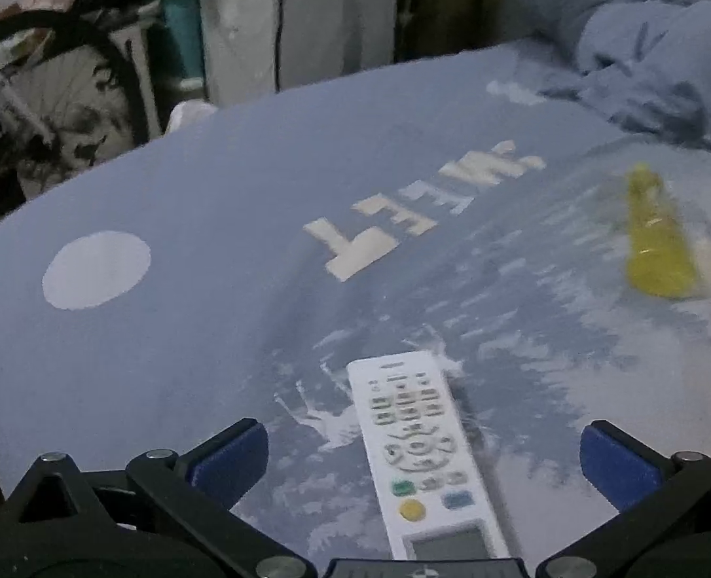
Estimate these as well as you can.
the surface at (x=250, y=220) depth value - 0.350 m.
Distance (the surface at (x=486, y=317), the surface at (x=413, y=268)) - 0.059 m.
farther from lens, the surface at (x=30, y=235) or the surface at (x=413, y=268) - The surface at (x=30, y=235).
range to the surface at (x=402, y=5) - 1.066 m.
closer: the surface at (x=418, y=106) or the surface at (x=486, y=317) - The surface at (x=486, y=317).
the surface at (x=707, y=371) depth estimate - 0.229 m.
